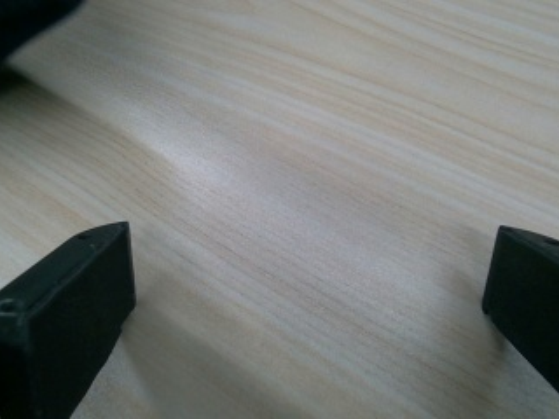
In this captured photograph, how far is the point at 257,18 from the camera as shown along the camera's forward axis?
152 millimetres

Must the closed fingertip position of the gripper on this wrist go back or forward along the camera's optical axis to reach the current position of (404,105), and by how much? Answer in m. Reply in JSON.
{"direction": "forward", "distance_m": 0.021}

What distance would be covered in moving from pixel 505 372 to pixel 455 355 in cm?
1.2

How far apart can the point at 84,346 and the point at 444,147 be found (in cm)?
11.6

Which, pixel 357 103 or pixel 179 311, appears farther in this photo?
pixel 357 103

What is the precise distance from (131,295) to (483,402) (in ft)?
0.29

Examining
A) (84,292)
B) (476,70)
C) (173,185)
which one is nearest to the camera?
(84,292)

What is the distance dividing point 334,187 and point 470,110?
0.192 ft

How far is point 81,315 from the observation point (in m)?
0.06

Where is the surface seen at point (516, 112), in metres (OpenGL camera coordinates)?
(0.082, 0.034, -0.133)

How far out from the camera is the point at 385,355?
9.6cm

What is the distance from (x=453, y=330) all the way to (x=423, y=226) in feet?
0.10

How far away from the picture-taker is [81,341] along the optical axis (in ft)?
0.20

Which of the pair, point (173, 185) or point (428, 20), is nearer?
point (173, 185)

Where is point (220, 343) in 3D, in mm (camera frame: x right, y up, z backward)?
(-15, -34, -96)

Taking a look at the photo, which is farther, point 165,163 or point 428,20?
point 428,20

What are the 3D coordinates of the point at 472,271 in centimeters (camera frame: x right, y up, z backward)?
(5.4, -1.7, -10.7)

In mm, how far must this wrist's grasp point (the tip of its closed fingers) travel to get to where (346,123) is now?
43

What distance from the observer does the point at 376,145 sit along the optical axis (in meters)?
0.12

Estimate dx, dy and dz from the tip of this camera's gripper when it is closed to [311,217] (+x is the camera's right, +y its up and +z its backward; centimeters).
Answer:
(0.3, 0.4, 0.0)

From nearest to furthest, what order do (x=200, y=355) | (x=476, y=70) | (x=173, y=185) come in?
(x=200, y=355)
(x=173, y=185)
(x=476, y=70)

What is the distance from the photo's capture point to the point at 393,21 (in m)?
0.15

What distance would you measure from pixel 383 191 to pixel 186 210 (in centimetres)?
6.0

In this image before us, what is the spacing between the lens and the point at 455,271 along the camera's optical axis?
0.349 ft

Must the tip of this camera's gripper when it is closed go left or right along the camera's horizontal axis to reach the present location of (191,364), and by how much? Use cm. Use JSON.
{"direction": "left", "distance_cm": 2.8}

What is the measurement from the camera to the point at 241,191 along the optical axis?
116mm

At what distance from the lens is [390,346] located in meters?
0.10
